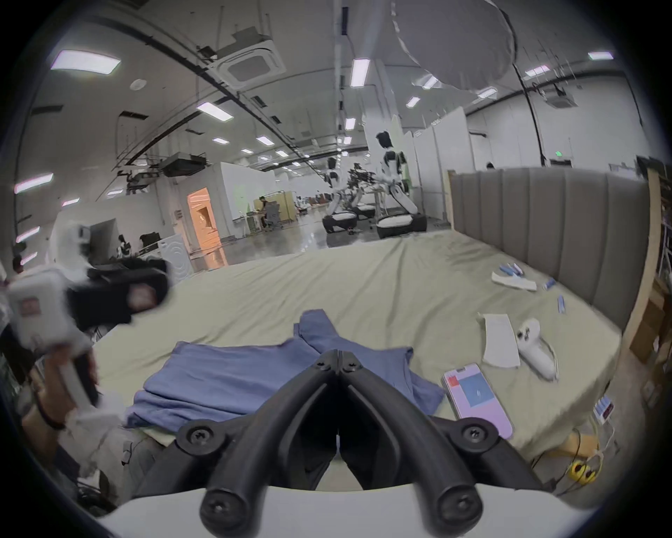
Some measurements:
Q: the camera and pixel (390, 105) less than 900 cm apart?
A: Yes
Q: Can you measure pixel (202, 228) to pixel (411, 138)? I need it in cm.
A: 776
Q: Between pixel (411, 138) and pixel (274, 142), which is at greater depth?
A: pixel (274, 142)
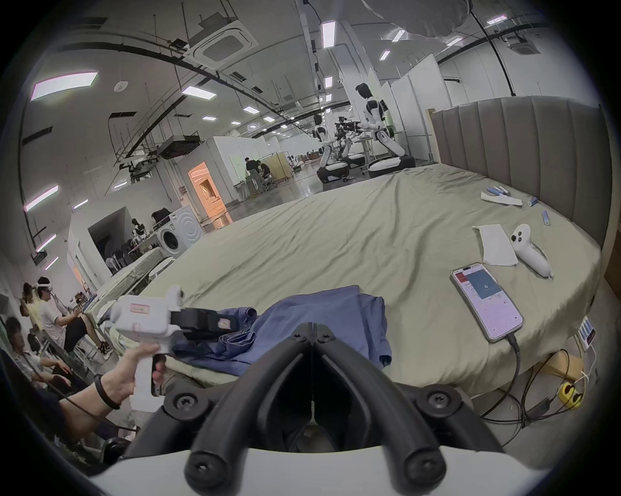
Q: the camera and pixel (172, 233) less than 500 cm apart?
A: Yes
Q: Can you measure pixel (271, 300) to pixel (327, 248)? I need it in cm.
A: 21
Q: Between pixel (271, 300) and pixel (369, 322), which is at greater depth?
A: pixel (271, 300)
